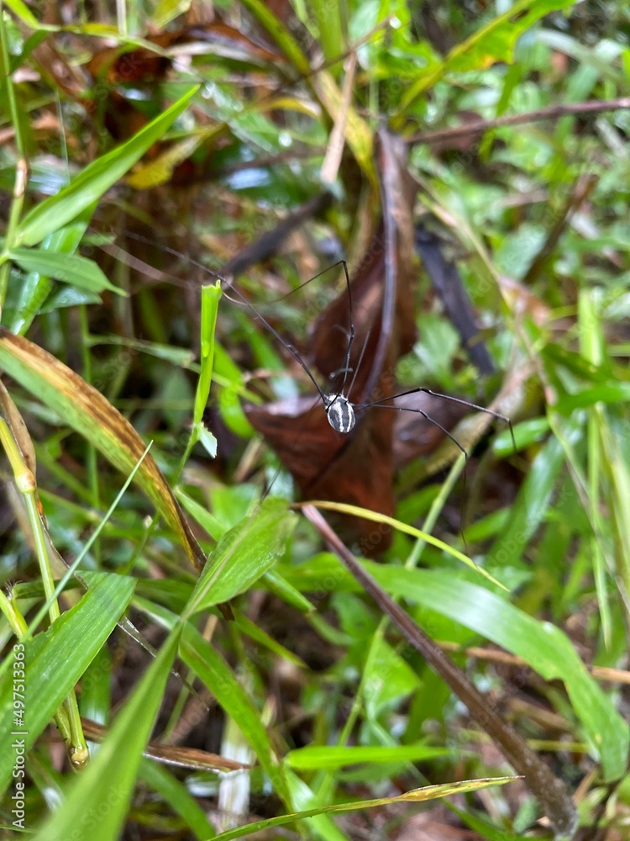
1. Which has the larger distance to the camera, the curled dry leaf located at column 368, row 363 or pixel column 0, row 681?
The curled dry leaf located at column 368, row 363, I'd say.
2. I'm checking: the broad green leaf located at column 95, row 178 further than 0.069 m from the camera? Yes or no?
Yes.
